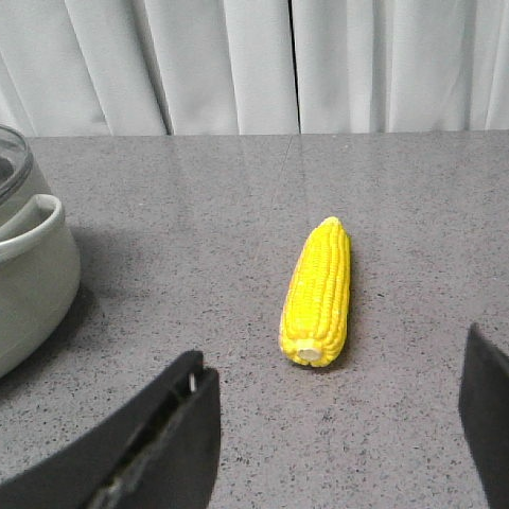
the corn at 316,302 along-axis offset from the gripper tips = 0.26 metres
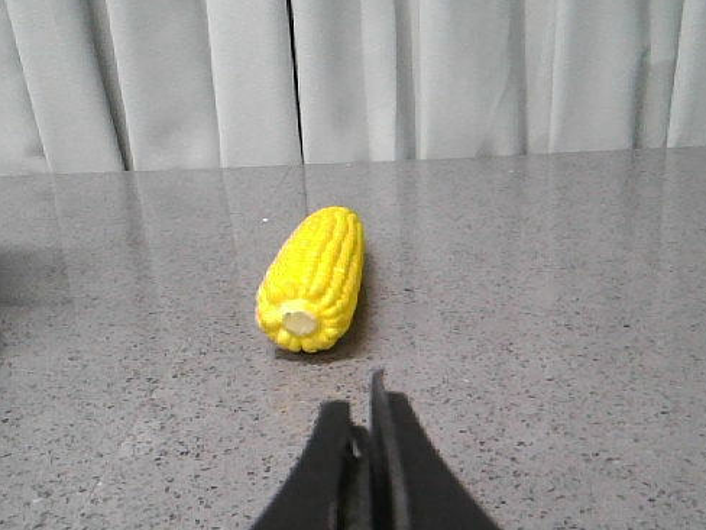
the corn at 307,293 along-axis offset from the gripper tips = 0.22 metres
